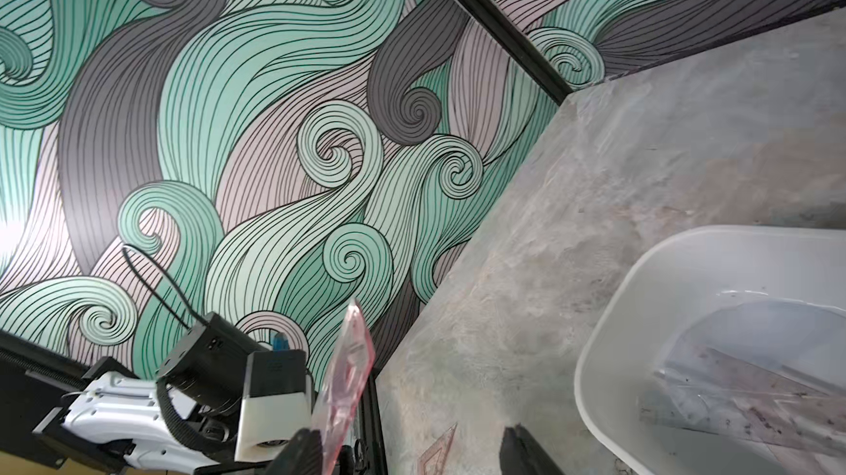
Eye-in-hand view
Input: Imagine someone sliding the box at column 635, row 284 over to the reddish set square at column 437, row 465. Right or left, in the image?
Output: left
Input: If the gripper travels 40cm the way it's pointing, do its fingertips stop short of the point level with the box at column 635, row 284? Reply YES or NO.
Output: NO
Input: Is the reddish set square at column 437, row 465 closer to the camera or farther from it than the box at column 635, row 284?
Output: farther
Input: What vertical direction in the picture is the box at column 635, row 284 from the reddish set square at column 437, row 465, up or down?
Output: up
